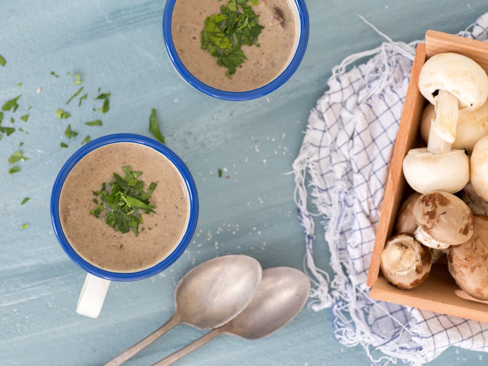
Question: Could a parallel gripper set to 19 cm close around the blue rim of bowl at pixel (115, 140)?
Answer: Yep

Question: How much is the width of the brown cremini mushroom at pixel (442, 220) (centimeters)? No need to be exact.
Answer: About 4 cm

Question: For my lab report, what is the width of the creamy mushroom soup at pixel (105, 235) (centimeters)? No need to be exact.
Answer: About 8 cm

